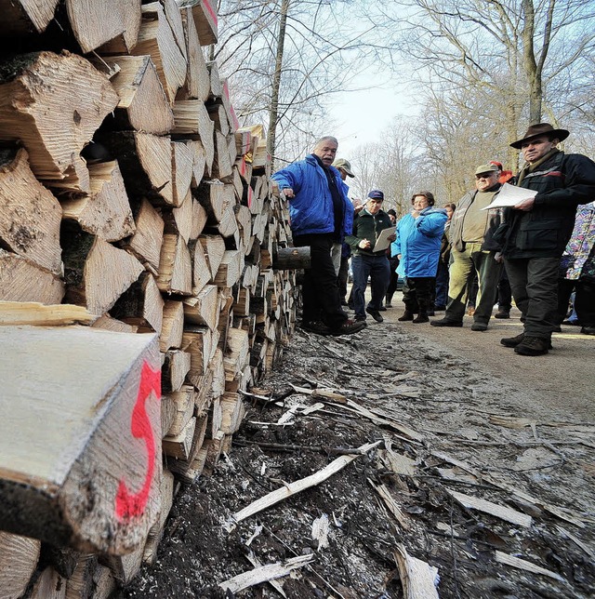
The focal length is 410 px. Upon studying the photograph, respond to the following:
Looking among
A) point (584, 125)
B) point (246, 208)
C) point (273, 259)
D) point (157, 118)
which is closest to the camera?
point (157, 118)

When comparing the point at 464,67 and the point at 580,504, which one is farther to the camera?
the point at 464,67

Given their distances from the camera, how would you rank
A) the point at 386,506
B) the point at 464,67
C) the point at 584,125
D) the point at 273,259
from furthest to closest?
the point at 584,125 > the point at 464,67 > the point at 273,259 > the point at 386,506

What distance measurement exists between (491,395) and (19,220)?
3123 mm

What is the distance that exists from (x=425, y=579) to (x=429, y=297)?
18.6 feet

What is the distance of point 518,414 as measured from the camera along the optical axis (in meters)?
2.71

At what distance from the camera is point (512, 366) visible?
12.3ft

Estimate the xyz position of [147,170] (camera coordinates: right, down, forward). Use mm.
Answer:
(-396, -340, 1083)

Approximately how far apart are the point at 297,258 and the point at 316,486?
204cm

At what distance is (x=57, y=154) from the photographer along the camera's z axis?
2.64ft

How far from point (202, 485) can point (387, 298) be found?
24.9ft

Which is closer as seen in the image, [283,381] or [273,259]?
[283,381]

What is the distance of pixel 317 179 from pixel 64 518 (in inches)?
159

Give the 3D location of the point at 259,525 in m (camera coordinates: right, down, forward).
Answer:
(-0.14, 0.81, 1.48)

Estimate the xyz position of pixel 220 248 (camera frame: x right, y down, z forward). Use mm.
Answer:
(-337, -222, 1800)

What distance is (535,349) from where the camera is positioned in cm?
404

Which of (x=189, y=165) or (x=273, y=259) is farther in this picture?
(x=273, y=259)

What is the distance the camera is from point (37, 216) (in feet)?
2.67

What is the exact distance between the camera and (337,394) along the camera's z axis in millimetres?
2600

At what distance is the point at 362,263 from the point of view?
5.93 metres

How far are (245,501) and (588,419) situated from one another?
229cm

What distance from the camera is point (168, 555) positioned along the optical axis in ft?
4.18

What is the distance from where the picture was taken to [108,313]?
110 centimetres
